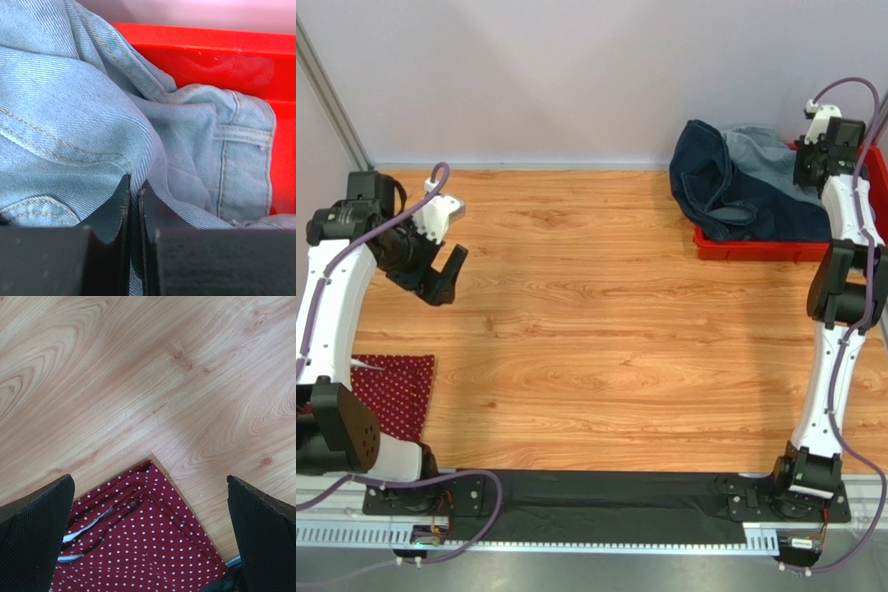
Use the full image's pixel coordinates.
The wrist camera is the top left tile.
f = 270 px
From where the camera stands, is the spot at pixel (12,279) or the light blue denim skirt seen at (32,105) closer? The closer one is the spot at pixel (12,279).
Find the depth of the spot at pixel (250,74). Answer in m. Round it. Approximately 0.20 m.
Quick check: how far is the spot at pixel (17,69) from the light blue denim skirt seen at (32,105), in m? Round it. About 0.02 m, straight-line.
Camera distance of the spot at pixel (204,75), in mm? 200 mm from the camera.
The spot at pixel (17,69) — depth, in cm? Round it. The camera is 14 cm from the spot at pixel (17,69).
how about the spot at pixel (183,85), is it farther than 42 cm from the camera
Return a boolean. False
